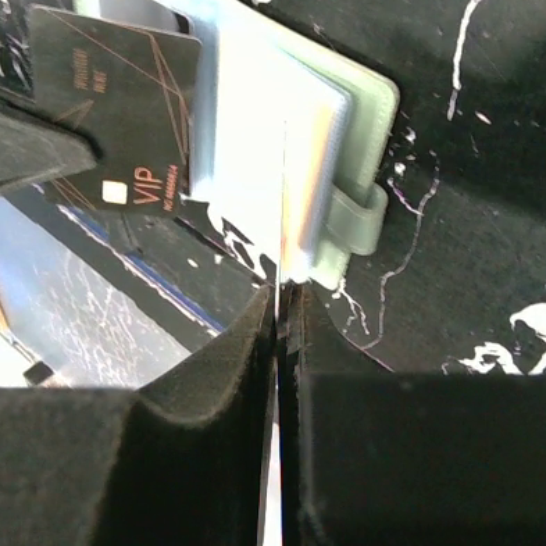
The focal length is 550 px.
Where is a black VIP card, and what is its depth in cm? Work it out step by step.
Pixel: (111, 81)
Endpoints: (37, 105), (189, 121)
Apparent size = sqrt((189 - 37)^2 + (121 - 105)^2) = 153 px
Real size ≈ 5.3 cm
Depth = focal length * real size / apparent size = 550 * 5.3 / 153 = 19.1 cm
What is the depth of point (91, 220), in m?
0.371
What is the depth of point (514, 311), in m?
0.186
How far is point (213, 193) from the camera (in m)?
0.252
